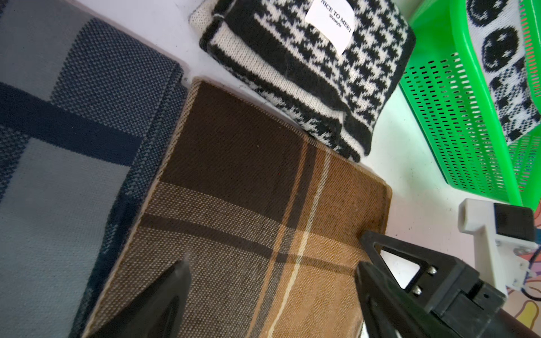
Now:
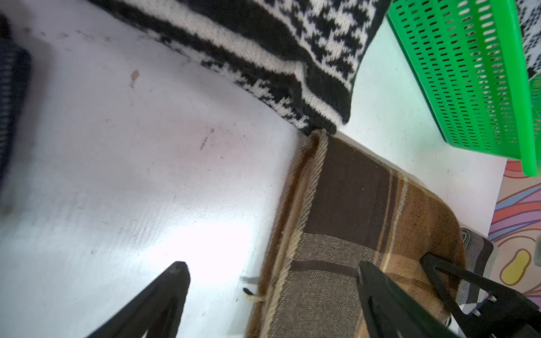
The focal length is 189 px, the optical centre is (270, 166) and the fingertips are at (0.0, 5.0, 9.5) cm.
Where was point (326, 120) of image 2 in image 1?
[354, 151]
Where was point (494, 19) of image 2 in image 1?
[474, 94]
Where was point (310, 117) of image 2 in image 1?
[342, 147]
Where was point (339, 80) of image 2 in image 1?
[365, 124]
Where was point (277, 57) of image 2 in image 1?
[329, 108]
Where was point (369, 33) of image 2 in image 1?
[386, 95]
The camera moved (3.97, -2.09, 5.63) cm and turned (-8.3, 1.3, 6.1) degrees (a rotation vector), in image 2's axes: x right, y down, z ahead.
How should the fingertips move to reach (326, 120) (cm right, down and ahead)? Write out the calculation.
Match in image 1: (354, 151)
Lens distortion: small
Corrected for the turn = (354, 151) rotated by (8.3, -1.3, -6.1) degrees = (347, 114)
Parallax in x = 347 - 326 = 21 px
Pixels from centre = 347 - 270 = 77 px
Depth = (focal length · move right - pixels from centre · move ahead) / parallax = (189 · 3.97 - 77 · 5.63) / 21 = (750.33 - 433.51) / 21 = 316.82 / 21 = 15.1 cm
Right of the camera ≈ 4.4 cm
Down from the camera ≈ -3.4 cm
Offset = (right, down, depth) - fingertips = (4.4, -3.4, 15.1) - (0.0, 5.0, 9.5) = (4.4, -8.4, 5.6) cm
Between the fingers? no
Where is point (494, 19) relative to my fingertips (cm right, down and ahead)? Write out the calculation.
Match in image 1: (474, 94)
Lens distortion: small
Corrected for the turn = (474, 94) rotated by (8.3, -1.3, -6.1) degrees = (470, 40)
Parallax in x = 470 - 494 = -24 px
Pixels from centre = 470 - 270 = 200 px
Depth = (focal length · move right - pixels from centre · move ahead) / parallax = (189 · 3.97 - 200 · 5.63) / (-24) = (750.33 - 1126) / (-24) = -375.67 / (-24) = 15.7 cm
Right of the camera ≈ 18.7 cm
Down from the camera ≈ -11.5 cm
Offset = (right, down, depth) - fingertips = (18.7, -11.5, 15.7) - (0.0, 5.0, 9.5) = (18.7, -16.5, 6.2) cm
Between the fingers? no
